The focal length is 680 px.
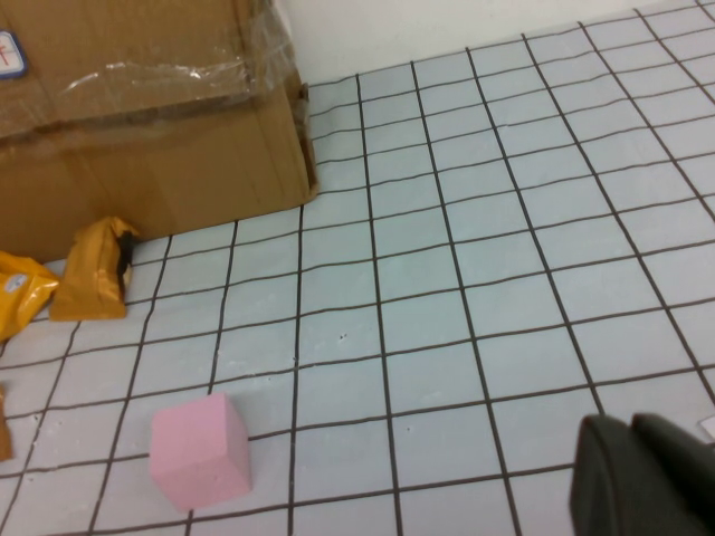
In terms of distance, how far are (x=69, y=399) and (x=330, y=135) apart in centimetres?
29.7

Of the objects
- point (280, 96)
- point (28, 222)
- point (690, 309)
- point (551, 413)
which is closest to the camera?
point (551, 413)

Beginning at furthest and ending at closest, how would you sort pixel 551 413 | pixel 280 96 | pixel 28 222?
1. pixel 28 222
2. pixel 280 96
3. pixel 551 413

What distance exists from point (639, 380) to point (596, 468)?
0.273m

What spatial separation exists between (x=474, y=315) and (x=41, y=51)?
286 millimetres

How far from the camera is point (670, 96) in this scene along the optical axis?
0.532 meters

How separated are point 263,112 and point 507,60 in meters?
0.284

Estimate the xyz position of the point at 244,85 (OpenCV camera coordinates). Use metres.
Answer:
(-0.066, -0.118, 0.406)

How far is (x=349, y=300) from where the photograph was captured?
0.429 metres

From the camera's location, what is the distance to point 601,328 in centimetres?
38.2

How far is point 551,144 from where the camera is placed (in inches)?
20.24

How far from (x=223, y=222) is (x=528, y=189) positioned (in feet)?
0.729

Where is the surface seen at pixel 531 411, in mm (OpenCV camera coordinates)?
(91, 66, 350)

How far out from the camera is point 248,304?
0.442 metres

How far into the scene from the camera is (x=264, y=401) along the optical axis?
38.2 centimetres

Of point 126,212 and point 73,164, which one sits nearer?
point 73,164

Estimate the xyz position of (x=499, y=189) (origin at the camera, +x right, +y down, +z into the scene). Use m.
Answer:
(0.104, -0.067, 0.486)

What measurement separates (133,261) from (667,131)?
0.401m

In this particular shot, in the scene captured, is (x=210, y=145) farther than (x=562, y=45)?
No

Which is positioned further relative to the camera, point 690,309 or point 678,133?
point 678,133

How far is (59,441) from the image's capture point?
0.387 meters

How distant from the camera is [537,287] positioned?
0.412 metres

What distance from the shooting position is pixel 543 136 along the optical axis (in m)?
0.523
